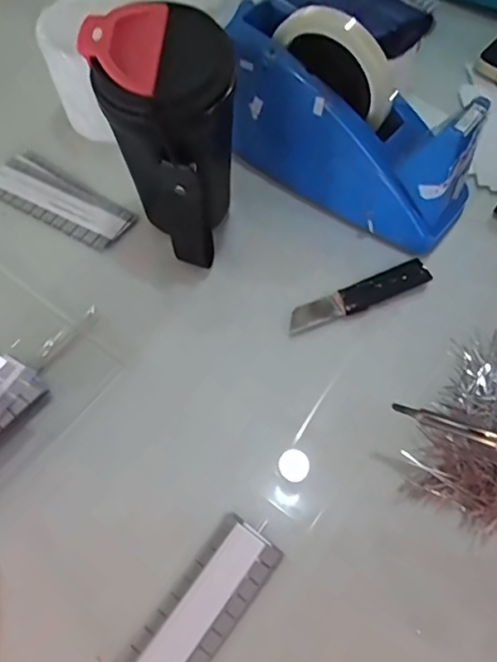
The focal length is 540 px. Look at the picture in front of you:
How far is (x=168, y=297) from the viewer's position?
40.2 centimetres

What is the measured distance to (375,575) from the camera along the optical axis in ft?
1.01

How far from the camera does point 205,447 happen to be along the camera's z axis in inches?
13.65

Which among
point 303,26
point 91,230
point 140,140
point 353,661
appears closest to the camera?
point 353,661

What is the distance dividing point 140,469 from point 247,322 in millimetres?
127

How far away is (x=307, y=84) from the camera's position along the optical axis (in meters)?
0.38

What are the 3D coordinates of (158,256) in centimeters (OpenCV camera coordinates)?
(-7.0, -5.7, 41.9)

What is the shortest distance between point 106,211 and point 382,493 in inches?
11.53

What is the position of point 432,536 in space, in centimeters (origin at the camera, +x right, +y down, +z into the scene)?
(10.9, 12.1, 31.9)

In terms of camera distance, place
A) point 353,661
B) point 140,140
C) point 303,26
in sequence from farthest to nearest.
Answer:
point 303,26, point 140,140, point 353,661

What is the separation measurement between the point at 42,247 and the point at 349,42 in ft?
0.87

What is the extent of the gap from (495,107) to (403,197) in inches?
7.01

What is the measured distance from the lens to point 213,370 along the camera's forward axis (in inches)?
14.68

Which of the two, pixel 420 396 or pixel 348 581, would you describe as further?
pixel 420 396

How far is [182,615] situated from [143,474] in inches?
3.25

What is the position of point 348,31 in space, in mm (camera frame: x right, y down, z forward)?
(64, -193, 350)

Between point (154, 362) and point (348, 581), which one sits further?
point (154, 362)

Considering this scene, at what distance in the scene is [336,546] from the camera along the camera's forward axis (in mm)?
317

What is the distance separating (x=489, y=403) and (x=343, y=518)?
0.12m

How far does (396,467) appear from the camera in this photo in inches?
13.42

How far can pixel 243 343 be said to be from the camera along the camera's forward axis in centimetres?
38.1

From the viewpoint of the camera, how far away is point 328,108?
38.1 cm
